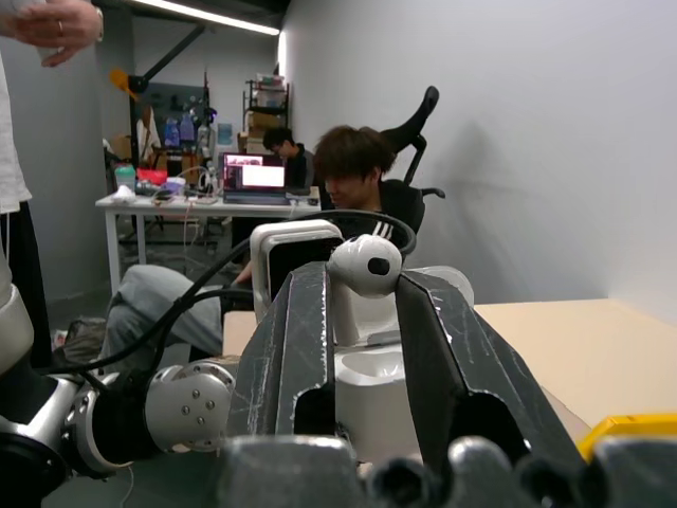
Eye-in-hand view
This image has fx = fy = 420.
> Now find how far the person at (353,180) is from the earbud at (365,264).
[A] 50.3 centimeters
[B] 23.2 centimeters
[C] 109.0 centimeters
[C]
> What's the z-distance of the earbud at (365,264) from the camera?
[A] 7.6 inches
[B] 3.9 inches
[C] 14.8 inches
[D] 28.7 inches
[B]
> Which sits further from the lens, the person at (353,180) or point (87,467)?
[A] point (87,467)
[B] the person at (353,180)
[B]
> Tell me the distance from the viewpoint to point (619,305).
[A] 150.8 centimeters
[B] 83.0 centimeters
[B]
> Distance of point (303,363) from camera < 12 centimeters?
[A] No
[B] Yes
[B]
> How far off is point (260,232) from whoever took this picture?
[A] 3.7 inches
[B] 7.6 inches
[B]
